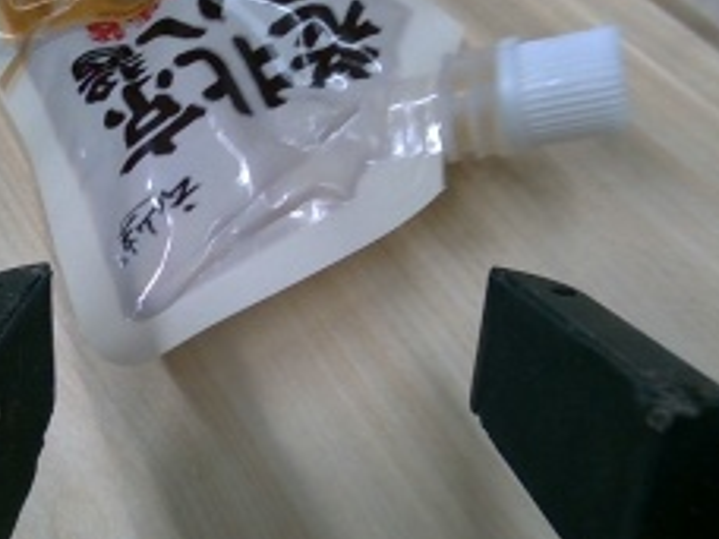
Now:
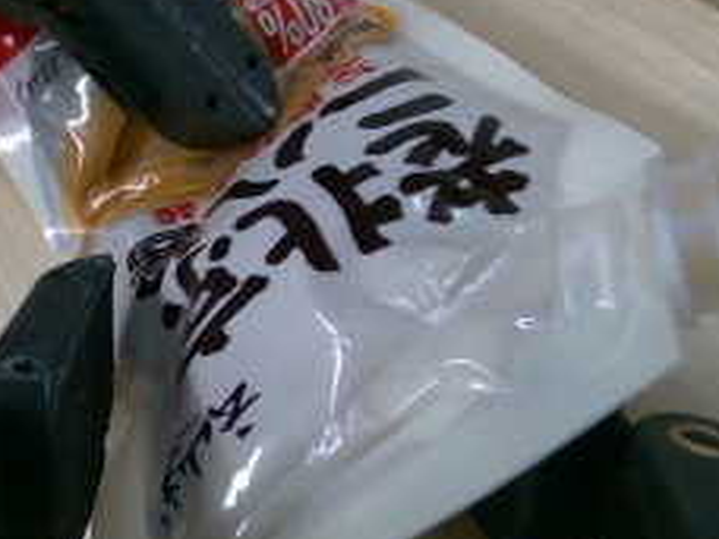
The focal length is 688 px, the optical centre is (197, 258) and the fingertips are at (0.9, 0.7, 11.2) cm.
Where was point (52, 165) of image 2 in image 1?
out of view
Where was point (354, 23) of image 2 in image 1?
out of view
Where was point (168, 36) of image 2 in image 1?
out of view
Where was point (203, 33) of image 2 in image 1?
out of view
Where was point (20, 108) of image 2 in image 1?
out of view
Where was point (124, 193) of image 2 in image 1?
[53, 4]
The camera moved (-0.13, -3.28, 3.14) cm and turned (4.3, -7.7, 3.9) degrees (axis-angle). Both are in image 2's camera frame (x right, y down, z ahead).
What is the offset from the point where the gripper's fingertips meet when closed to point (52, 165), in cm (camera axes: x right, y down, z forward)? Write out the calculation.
In image 1: out of view, so can't triangulate
Estimated depth ≈ 14.5 cm
Right of the camera = (x − centre x) × depth / focal length = (52 − 197) × 14.5 / 688 = -3.1 cm
Down from the camera = (y − centre y) × depth / focal length = (165 − 258) × 14.5 / 688 = -2.0 cm
Offset = (right, down, depth) − fingertips = (-3.1, -2.0, 14.5) − (0.9, 0.7, 11.2) = (-4.0, -2.7, 3.3) cm
Between the fingers? no
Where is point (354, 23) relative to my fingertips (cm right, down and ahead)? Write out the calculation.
In image 1: out of view, so can't triangulate
Estimated depth ≈ 13.1 cm
Right of the camera = (x − centre x) × depth / focal length = (354 − 197) × 13.1 / 688 = 3.0 cm
Down from the camera = (y − centre y) × depth / focal length = (23 − 258) × 13.1 / 688 = -4.5 cm
Offset = (right, down, depth) − fingertips = (3.0, -4.5, 13.1) − (0.9, 0.7, 11.2) = (2.1, -5.2, 1.9) cm
Between the fingers? no
